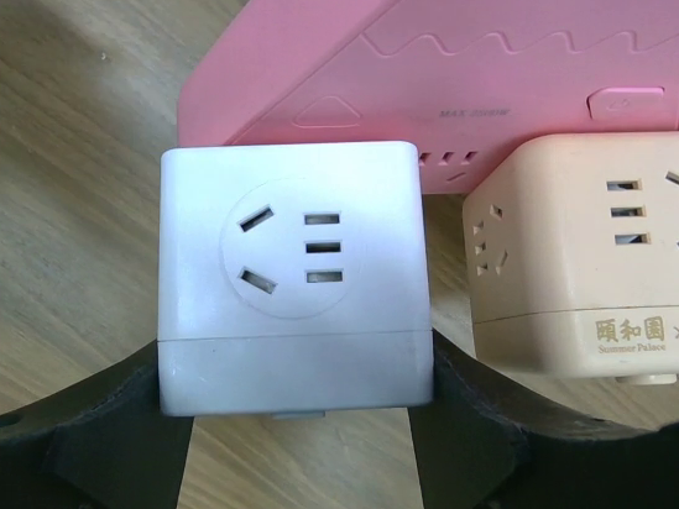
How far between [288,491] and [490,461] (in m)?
0.169

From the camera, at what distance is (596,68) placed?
10.7cm

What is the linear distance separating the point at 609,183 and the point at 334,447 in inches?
6.18

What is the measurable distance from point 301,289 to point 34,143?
153 millimetres

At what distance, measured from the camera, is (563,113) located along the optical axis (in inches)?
4.74

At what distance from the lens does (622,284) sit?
0.115 metres

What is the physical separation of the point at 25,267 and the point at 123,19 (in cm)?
10.8

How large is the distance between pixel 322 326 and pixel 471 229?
0.073 metres

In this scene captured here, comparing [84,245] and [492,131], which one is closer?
[492,131]

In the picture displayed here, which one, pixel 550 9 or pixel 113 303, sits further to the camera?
pixel 113 303

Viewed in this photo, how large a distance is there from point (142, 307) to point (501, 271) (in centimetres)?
14.4

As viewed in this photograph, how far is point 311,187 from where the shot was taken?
0.358 ft

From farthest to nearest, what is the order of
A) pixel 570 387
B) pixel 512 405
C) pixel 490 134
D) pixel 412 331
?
pixel 570 387 > pixel 490 134 > pixel 412 331 > pixel 512 405

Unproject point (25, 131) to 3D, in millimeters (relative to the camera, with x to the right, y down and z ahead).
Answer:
(-126, -49, 191)

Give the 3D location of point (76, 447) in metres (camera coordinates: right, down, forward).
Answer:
(-0.039, 0.029, 0.070)

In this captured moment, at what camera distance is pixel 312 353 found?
10.3 centimetres

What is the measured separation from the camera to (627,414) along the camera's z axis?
23.7cm

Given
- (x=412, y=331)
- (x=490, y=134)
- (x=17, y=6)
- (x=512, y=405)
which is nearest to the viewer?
(x=512, y=405)

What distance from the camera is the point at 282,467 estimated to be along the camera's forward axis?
21.4 centimetres

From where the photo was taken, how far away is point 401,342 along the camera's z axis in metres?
0.105

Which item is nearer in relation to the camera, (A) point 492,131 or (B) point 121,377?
(B) point 121,377

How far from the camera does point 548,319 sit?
117 mm

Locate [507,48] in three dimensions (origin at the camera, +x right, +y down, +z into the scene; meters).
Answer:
(0.034, -0.041, 0.099)
